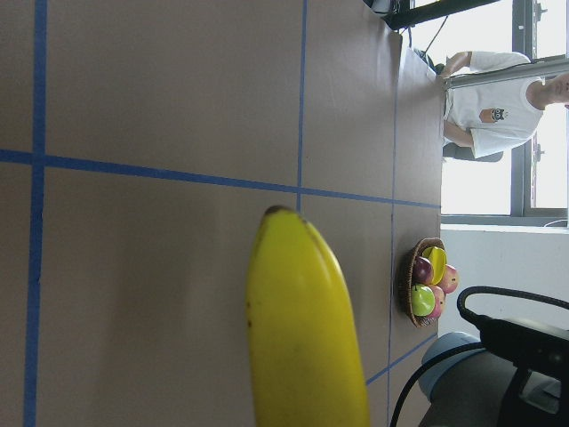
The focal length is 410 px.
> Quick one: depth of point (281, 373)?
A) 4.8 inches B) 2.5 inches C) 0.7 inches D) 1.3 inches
A) 4.8 inches
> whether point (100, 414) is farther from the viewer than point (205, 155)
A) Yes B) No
B) No
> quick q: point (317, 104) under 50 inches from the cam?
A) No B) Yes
B) Yes
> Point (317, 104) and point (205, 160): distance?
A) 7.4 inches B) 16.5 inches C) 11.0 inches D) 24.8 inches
C) 11.0 inches
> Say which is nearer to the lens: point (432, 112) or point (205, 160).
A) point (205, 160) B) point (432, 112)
A) point (205, 160)
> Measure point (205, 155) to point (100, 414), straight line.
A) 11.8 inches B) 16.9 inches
A) 11.8 inches
